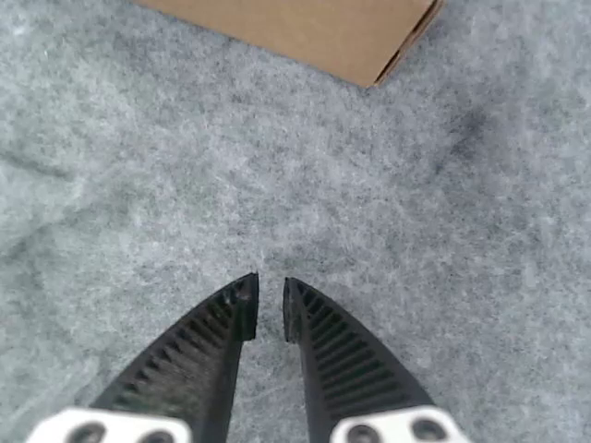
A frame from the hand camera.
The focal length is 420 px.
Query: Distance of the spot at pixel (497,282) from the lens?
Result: 6.0 inches
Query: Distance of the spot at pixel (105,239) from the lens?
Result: 5.3 inches
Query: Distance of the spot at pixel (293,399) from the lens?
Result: 5.5 inches
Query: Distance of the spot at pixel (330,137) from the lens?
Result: 5.9 inches
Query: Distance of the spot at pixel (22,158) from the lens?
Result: 5.3 inches
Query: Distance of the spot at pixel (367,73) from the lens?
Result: 5.6 inches
